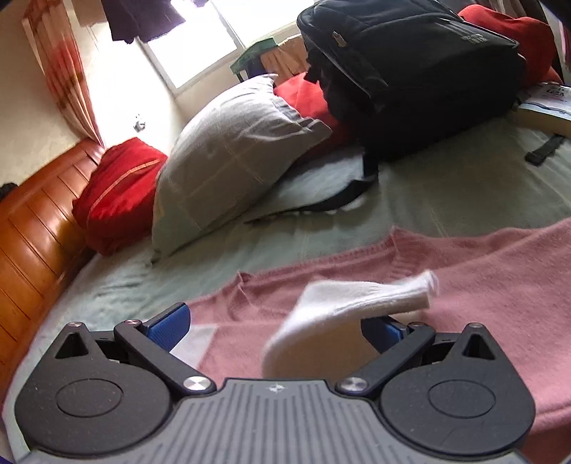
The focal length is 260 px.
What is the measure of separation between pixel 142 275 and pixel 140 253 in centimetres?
14.3

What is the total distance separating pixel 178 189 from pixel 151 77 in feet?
7.28

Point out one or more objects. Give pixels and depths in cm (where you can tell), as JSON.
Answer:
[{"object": "book", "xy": [546, 100]}, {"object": "wooden headboard", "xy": [32, 221]}, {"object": "pink sweater", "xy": [482, 286], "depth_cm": 14.5}]

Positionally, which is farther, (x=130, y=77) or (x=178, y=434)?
(x=130, y=77)

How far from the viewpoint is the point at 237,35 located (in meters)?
1.71

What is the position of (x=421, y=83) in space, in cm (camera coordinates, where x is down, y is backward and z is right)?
(-19.4, -24.1, 17.5)

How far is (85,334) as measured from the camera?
0.07 m

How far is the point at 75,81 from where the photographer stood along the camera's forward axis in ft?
3.25

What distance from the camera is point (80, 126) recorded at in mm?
1160

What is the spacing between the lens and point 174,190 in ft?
1.72

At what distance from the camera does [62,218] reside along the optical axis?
0.99 metres

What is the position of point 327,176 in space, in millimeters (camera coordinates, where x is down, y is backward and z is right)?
(-114, -429, 86)

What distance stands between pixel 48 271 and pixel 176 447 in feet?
4.29

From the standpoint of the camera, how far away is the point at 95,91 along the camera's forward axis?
4.342ft

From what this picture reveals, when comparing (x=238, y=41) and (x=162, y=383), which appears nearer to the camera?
(x=162, y=383)

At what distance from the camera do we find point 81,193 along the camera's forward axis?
88.9cm

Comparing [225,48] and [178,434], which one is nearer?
[178,434]

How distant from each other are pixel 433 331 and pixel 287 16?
2417 mm
